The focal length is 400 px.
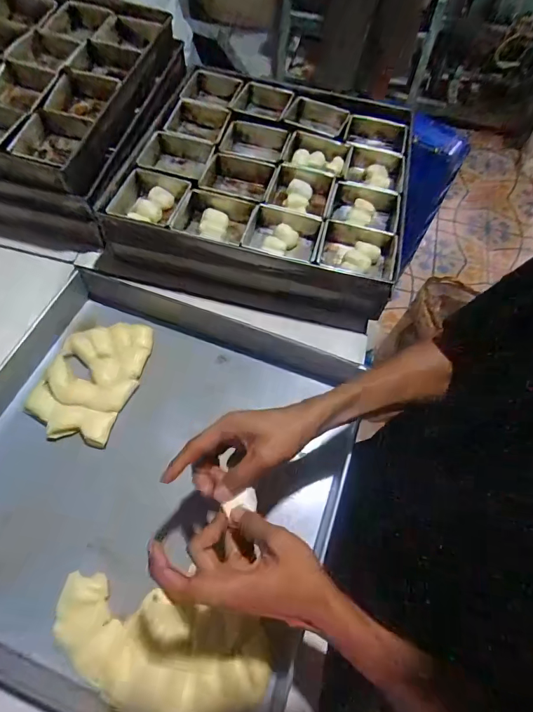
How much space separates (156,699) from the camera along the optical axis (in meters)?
0.393

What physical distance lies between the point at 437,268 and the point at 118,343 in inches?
66.65

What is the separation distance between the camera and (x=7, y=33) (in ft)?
2.508

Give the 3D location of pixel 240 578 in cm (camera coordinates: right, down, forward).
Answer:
(-2.0, 16.8, 30.1)

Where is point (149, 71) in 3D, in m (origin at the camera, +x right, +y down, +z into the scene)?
(-0.231, -0.560, 0.787)

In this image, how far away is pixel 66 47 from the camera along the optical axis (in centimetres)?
75.5

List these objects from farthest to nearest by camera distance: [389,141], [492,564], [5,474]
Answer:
1. [389,141]
2. [5,474]
3. [492,564]

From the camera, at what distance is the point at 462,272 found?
187.9 centimetres

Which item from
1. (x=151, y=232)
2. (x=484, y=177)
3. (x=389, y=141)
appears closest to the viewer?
(x=151, y=232)

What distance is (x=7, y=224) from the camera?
68.7 cm

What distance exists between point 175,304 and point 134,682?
0.436 metres

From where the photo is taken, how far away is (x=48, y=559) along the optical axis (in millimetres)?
494

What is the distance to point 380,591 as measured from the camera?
411 mm

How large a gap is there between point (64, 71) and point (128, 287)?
411 mm

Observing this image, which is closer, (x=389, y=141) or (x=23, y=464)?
(x=23, y=464)

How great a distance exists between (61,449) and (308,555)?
1.194ft

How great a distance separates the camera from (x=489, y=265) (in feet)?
6.226

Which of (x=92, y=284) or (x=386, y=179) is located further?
(x=386, y=179)

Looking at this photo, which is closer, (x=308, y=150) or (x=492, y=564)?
(x=492, y=564)

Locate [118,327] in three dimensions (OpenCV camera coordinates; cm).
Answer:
(-21.9, -4.2, 59.2)

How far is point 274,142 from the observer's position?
731mm

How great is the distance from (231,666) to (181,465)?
227mm

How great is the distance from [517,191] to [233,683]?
2.477m
